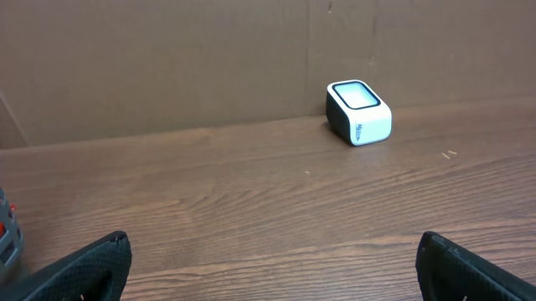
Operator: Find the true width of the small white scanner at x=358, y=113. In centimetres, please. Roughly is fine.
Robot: I'd say 11 centimetres.
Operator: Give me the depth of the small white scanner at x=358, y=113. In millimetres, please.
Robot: About 485 millimetres.
